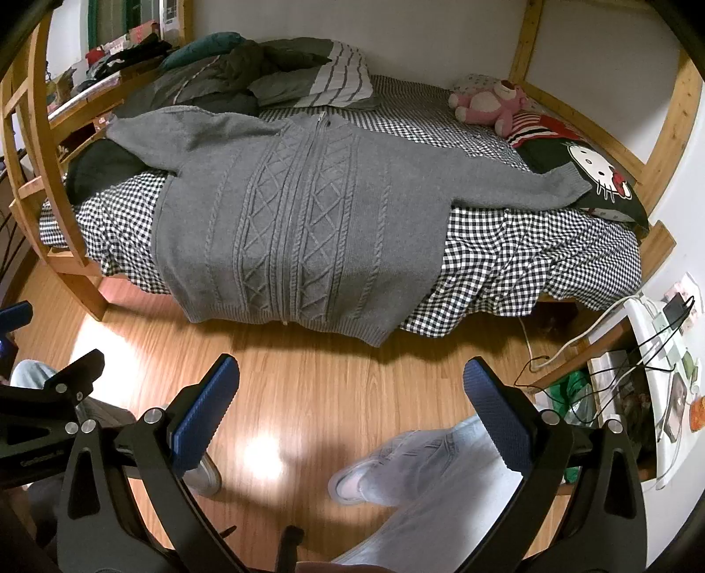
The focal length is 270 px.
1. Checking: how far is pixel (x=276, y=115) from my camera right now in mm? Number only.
704
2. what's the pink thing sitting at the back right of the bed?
A plush bear
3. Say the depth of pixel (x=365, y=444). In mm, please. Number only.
652
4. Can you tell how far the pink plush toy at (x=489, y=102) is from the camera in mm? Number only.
760
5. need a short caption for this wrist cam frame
Grey cardigan laid out on a bed
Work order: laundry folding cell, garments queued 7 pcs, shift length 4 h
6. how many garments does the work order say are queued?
7 pcs
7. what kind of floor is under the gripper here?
It's a shiny, light brown wood-look floor.
